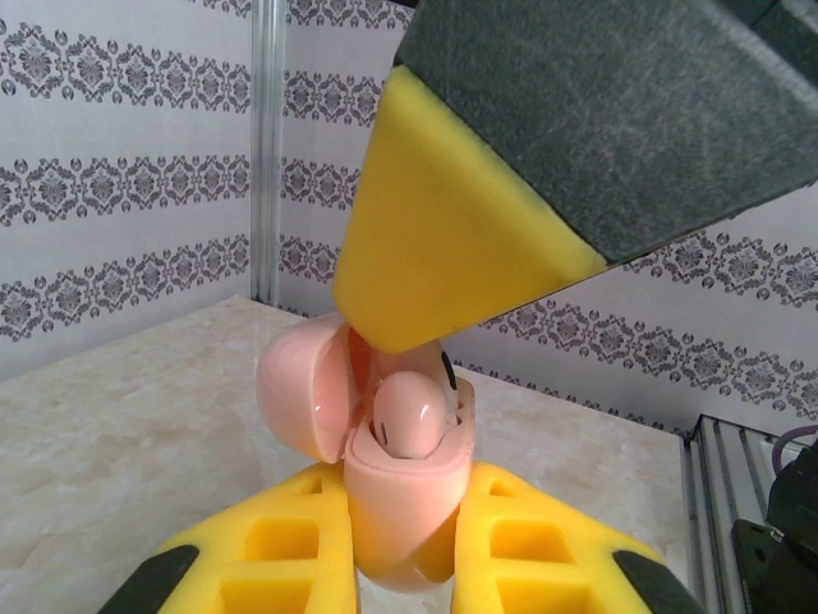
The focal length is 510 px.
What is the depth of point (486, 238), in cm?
6.2
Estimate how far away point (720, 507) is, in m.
0.499
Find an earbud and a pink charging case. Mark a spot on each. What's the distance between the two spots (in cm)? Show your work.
Earbud: at (410, 402), depth ≈ 8.3 cm
Pink charging case: at (316, 377), depth ≈ 8.4 cm
Gap in the image plane ≈ 1.6 cm
Depth gap = 8.4 − 8.3 = 0.1 cm
Straight-line distance = √(gap in the image plane² + depth gap²) = √(1.6² + 0.1²) = 1.6 cm
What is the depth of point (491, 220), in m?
0.060
